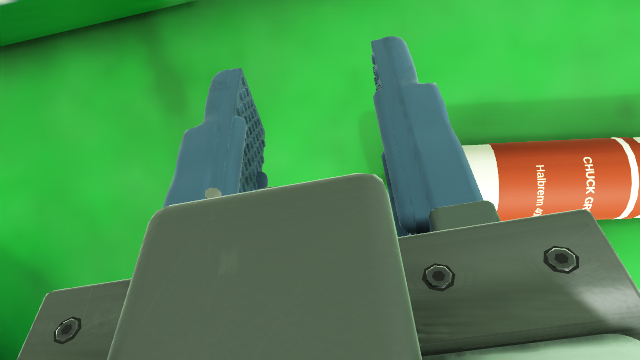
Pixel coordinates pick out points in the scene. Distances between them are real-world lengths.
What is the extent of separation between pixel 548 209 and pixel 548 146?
0.136 feet

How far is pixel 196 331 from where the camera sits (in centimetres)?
4.5

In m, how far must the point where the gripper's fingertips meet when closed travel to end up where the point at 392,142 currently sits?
0.056

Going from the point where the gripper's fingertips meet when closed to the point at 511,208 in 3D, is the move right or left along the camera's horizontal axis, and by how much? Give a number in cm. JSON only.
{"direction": "right", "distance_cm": 12.6}

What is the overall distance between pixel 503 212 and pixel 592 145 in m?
0.071

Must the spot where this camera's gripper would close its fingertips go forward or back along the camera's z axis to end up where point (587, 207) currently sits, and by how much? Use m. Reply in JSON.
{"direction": "forward", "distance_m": 0.135}

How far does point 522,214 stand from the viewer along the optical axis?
0.299m

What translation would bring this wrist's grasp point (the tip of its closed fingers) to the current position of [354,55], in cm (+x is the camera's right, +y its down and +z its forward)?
(3.0, -6.8, 20.7)

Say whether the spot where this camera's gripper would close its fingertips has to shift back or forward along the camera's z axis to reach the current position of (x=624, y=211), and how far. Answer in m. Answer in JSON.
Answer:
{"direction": "forward", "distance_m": 0.136}

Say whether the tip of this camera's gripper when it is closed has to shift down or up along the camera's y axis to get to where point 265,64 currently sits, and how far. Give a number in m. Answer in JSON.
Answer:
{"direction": "up", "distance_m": 0.063}

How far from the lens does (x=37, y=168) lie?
1.281ft

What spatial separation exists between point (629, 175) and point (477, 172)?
91 mm

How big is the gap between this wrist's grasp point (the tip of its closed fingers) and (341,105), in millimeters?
209

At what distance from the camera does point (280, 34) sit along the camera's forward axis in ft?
1.217

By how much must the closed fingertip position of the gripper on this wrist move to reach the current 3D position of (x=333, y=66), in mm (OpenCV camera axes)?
(13, -60, 209)

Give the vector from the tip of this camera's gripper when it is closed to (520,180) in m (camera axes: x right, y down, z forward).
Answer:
(0.130, 0.031, 0.134)

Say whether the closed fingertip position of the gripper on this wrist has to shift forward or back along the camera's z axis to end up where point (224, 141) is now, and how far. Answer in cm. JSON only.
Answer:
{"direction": "back", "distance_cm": 3.4}

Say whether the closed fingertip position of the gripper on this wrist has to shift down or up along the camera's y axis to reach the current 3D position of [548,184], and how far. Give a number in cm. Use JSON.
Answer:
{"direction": "down", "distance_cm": 3.4}

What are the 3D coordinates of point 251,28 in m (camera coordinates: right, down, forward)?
(-0.056, -0.125, 0.374)

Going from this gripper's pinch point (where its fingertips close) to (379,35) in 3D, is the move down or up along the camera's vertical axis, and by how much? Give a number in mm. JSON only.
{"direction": "up", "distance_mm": 84}
